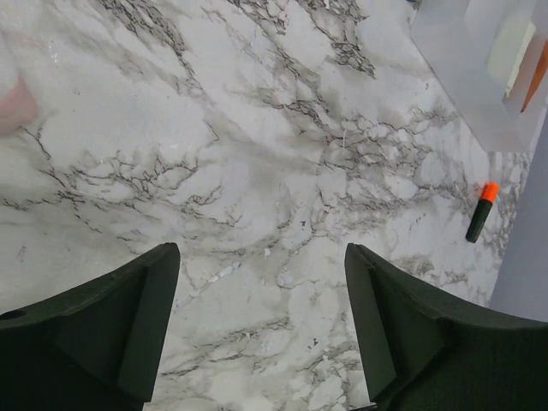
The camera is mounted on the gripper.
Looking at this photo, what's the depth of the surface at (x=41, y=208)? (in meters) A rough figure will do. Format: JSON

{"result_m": 0.19}

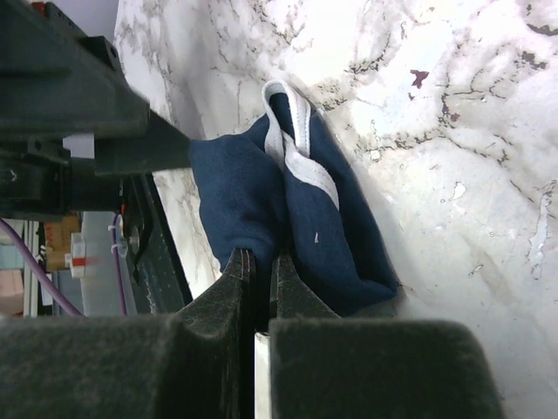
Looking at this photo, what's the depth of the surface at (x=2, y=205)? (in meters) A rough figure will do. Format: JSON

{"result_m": 0.32}

